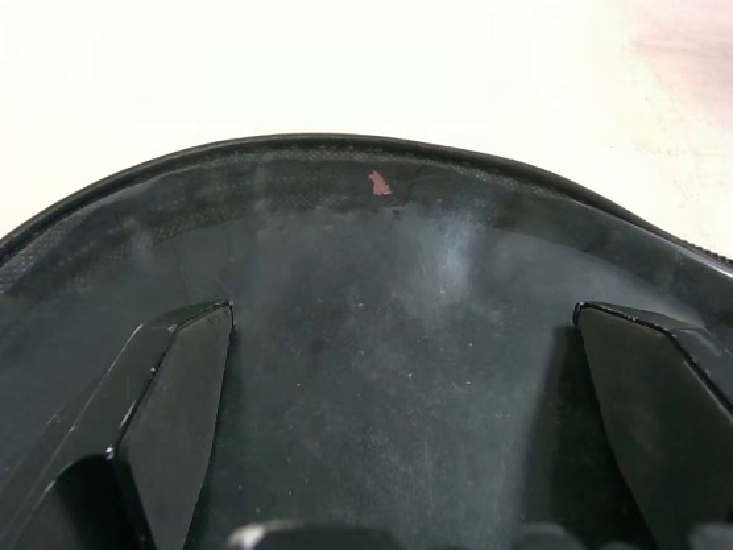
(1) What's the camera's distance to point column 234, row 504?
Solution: Maybe 0.089 metres.
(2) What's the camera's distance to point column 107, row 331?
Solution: Maybe 0.106 metres.
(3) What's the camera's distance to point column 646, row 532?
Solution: Maybe 0.081 metres.
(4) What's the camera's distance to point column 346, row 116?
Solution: Maybe 0.156 metres.
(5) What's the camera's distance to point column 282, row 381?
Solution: Maybe 0.102 metres.
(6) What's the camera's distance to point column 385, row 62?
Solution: Maybe 0.170 metres.
